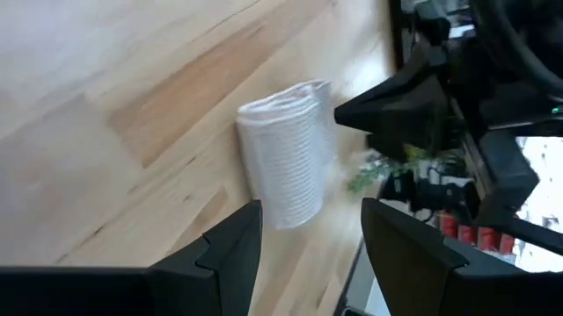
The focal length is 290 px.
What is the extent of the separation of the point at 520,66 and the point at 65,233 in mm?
238

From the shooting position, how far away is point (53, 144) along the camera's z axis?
0.357 ft

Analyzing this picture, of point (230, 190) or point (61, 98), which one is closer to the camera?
point (61, 98)

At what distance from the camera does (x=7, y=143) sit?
98 millimetres

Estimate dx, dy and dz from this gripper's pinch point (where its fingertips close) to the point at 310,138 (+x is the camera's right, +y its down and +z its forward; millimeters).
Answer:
(7, -34, 79)

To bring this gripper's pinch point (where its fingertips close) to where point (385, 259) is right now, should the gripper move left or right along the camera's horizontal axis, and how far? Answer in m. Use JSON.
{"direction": "right", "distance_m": 0.020}

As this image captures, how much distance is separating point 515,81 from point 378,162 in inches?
10.51

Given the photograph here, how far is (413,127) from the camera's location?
207mm

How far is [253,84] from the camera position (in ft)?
0.67

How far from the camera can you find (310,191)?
7.91 inches

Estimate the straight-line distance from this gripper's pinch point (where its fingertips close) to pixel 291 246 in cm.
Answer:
16.7

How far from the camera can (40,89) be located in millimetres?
104

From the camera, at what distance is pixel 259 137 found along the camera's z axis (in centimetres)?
17.8

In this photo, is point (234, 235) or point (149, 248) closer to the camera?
point (234, 235)

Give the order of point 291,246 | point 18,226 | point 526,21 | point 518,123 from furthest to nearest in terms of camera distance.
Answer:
point 291,246 → point 518,123 → point 526,21 → point 18,226

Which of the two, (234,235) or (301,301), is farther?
(301,301)

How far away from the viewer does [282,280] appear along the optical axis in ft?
0.84

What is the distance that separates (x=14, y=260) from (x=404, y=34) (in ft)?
1.82

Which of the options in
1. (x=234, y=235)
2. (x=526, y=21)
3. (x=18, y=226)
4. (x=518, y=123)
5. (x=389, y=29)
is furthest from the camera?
(x=389, y=29)

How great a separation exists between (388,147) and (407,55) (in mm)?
217

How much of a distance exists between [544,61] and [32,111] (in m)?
0.24

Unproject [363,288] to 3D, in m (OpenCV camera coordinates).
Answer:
(0.128, 0.205, 0.454)

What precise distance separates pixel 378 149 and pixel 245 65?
0.28m

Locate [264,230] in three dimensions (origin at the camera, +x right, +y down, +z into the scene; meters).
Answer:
(-0.016, 0.056, 0.228)

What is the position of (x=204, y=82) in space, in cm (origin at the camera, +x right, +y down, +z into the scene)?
(-4.7, -4.6, 16.8)

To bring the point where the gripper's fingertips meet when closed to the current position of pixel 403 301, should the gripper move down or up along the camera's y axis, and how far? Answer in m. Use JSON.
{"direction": "down", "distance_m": 0.019}

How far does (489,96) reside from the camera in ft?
0.57
